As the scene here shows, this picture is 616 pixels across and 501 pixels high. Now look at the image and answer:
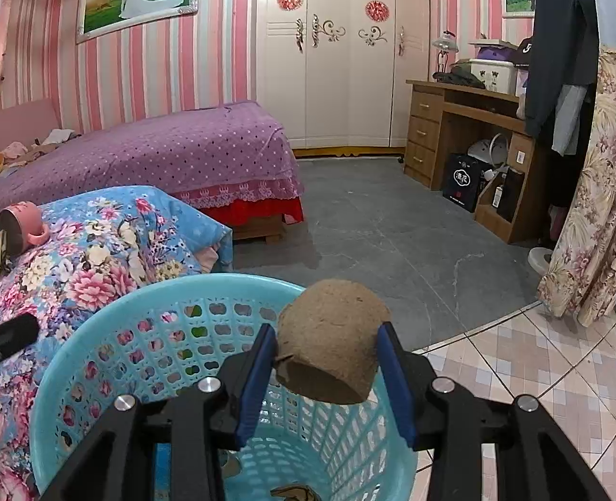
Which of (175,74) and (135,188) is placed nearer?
(135,188)

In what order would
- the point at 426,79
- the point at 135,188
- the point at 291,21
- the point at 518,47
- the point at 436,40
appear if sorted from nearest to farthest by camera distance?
1. the point at 135,188
2. the point at 518,47
3. the point at 436,40
4. the point at 291,21
5. the point at 426,79

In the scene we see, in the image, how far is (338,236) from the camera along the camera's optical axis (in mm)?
1302

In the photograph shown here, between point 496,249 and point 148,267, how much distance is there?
4.543 ft

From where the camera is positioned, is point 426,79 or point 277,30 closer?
point 277,30

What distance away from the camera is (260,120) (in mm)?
1057

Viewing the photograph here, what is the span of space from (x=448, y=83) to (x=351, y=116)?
3.162 ft

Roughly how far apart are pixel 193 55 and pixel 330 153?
1.669 metres

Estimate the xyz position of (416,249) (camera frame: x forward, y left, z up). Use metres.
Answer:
(1.205, -0.465, 0.005)

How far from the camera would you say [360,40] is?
1976 mm

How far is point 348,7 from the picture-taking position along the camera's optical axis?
1.799 m

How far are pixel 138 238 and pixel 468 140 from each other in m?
1.937

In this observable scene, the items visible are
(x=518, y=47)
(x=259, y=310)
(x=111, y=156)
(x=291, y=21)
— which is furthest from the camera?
(x=291, y=21)

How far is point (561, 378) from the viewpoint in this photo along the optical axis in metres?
0.573

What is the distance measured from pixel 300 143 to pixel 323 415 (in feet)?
7.707

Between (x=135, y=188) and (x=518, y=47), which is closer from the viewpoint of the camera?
(x=135, y=188)

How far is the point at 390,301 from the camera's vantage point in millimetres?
939

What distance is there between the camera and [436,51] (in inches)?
82.23

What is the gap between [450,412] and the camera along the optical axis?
0.201ft

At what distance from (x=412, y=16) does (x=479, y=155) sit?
1.585 meters

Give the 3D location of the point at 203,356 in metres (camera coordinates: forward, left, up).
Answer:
(0.263, 0.103, -0.103)

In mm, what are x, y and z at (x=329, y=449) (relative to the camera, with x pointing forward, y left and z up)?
(255, -19, -205)

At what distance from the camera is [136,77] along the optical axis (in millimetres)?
2137
